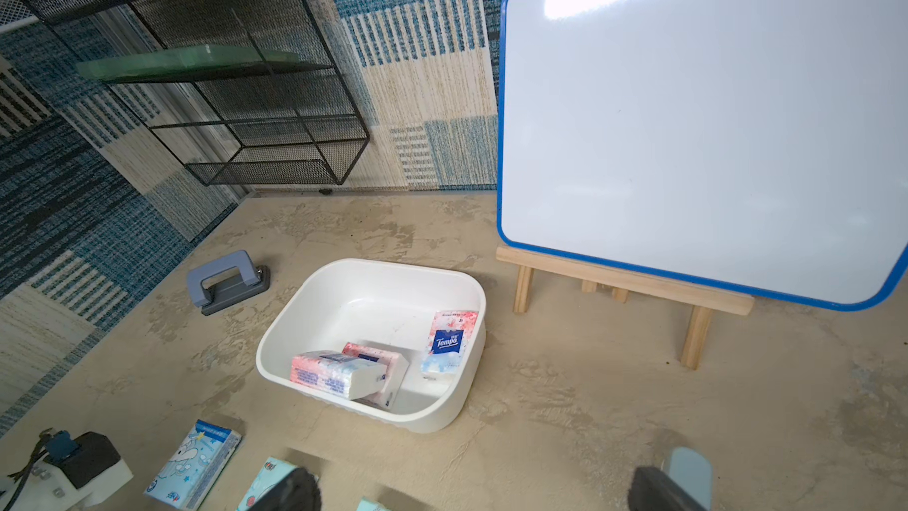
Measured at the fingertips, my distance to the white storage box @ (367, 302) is 40.6 cm.
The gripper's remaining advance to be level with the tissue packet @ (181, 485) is 15.7 cm.
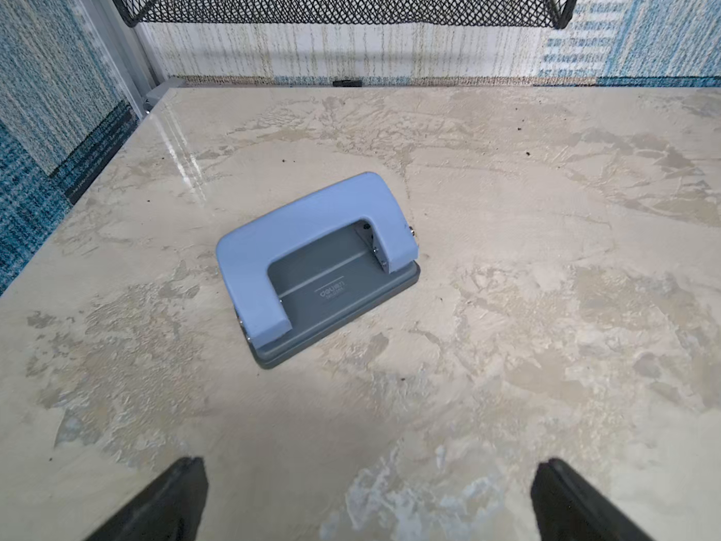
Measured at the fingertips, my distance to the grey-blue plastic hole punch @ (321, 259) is 12.7 cm.
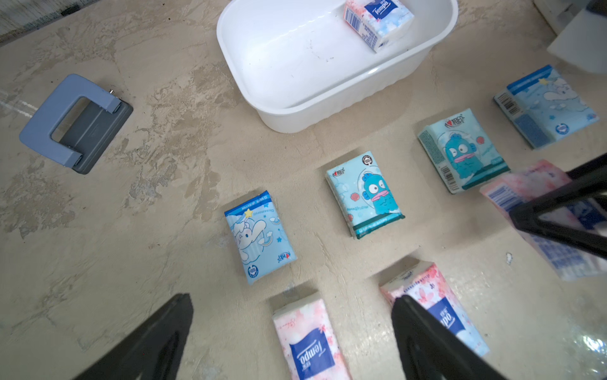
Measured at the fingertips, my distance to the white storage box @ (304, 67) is 27.1 cm.
